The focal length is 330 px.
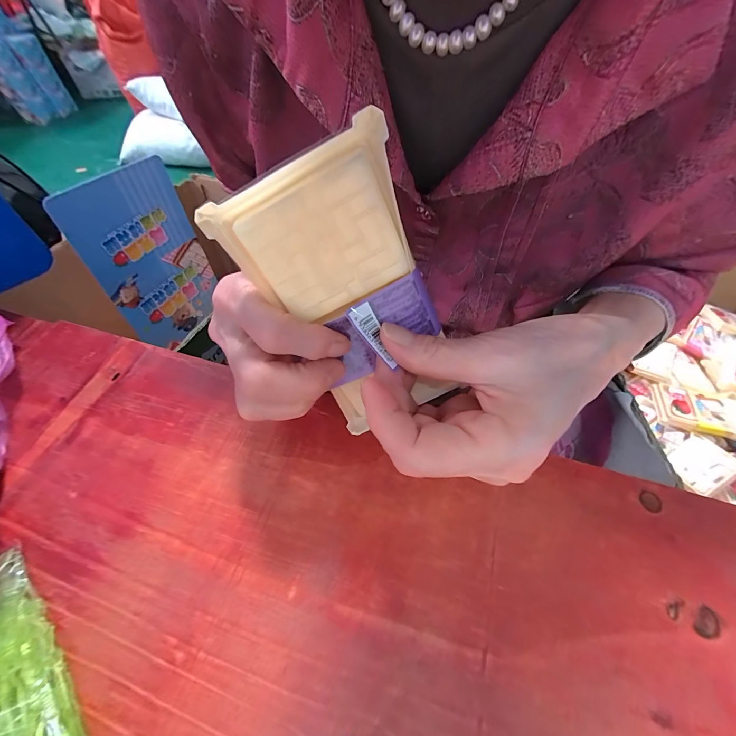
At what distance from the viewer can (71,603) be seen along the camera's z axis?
0.168 m

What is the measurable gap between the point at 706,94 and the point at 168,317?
54.4 cm

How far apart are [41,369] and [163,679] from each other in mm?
231

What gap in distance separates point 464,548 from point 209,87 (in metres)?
0.343

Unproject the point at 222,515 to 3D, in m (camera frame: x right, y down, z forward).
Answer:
(-0.085, 0.086, 0.191)

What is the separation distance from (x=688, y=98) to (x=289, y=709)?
0.333 meters

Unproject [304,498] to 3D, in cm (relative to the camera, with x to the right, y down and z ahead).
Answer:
(-3.8, 7.8, 19.6)

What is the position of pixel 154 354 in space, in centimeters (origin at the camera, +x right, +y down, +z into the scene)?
(-16.8, -1.1, 25.8)

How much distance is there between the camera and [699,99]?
0.150 m

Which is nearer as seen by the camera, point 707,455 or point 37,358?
point 37,358

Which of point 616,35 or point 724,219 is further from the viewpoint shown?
point 724,219

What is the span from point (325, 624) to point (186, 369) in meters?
0.192

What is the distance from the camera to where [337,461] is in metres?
0.208

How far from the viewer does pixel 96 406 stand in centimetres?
23.3

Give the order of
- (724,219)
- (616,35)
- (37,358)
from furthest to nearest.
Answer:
(37,358), (724,219), (616,35)

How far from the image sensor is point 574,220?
0.213 metres

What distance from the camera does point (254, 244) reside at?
135mm

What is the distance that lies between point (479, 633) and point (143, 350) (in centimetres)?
29.1

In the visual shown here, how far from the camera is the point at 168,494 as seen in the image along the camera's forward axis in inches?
7.78

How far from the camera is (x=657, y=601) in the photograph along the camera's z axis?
16.6cm

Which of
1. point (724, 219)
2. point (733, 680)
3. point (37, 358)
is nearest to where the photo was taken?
point (733, 680)

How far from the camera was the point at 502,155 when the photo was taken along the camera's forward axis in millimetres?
166
